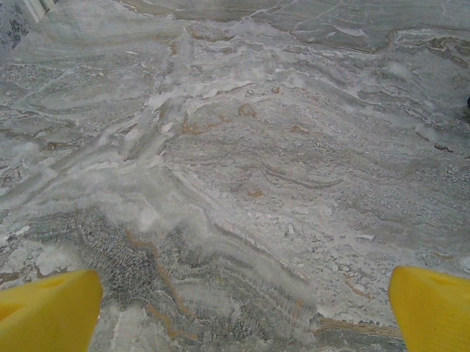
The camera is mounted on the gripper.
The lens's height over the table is 151 millimeters.
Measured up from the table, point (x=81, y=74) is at 0 millimeters.
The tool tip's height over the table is 55 millimeters.
